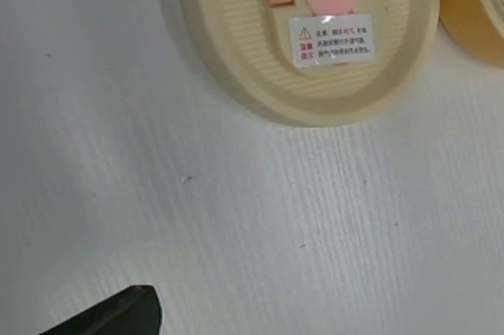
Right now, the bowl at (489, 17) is 0.18 metres from the gripper tips.
